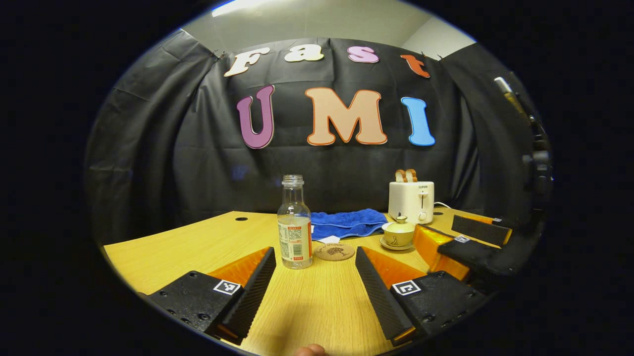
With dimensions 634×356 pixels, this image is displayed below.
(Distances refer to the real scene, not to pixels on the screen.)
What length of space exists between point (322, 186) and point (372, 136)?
0.33 m

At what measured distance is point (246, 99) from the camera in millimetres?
658

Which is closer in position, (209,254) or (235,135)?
(209,254)

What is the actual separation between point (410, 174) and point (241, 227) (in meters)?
0.66

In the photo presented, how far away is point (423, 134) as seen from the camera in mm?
608

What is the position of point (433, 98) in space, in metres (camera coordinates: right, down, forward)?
(0.632, -0.510, 0.566)

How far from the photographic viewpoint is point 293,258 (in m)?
0.26

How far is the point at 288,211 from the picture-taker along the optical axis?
0.846 feet

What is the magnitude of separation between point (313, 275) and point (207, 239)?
1.156ft

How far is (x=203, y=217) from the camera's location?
674 mm

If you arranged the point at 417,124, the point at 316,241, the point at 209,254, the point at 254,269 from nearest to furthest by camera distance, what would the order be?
the point at 254,269 < the point at 209,254 < the point at 316,241 < the point at 417,124

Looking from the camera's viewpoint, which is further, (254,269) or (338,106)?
(338,106)

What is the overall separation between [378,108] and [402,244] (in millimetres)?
640

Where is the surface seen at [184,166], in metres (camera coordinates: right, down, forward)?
(-0.704, -0.088, 0.627)

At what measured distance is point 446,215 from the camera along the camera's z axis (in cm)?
48.6

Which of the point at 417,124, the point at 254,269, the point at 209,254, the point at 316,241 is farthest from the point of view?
the point at 417,124

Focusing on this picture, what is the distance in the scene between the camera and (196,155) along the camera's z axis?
2.160 feet

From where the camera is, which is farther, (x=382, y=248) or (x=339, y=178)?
(x=339, y=178)

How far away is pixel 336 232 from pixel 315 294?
271 mm

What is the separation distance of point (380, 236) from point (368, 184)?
0.997 feet

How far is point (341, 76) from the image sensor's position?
61.2 centimetres

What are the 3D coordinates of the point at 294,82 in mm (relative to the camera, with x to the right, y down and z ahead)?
(-107, -555, 636)

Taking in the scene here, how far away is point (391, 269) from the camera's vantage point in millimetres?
94
